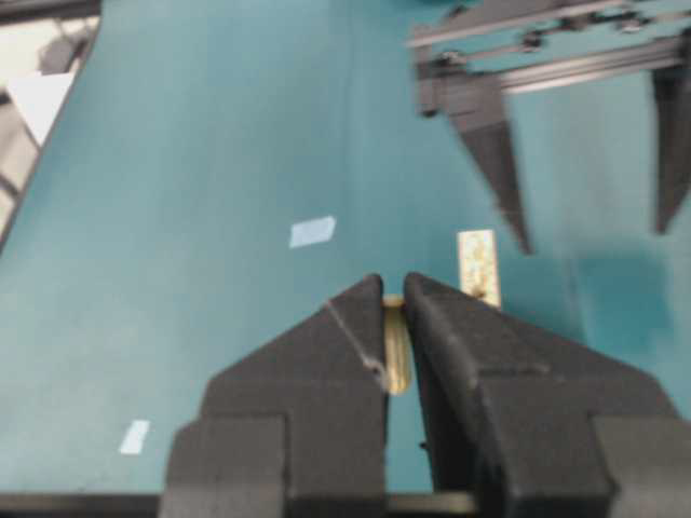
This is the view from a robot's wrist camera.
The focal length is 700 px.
how far away is the spot at (574, 353) from the camera in this shot
(in centimetres) Round it. Don't use digits.
Nine centimetres

Guess how far the spot at (381, 109) is from the lens. (in centimetres) Round it. Don't use digits.
Forty-eight centimetres

From where this photo was taken, how far away is the spot at (83, 253) (centimetres)? Round it. Don't use digits.
Forty-five centimetres

quick q: the spot at (429, 165) under 80 centimetres from the cam?
Yes

Which is the more faraway one, the spot at (596, 104) or the spot at (653, 284)?
The spot at (596, 104)

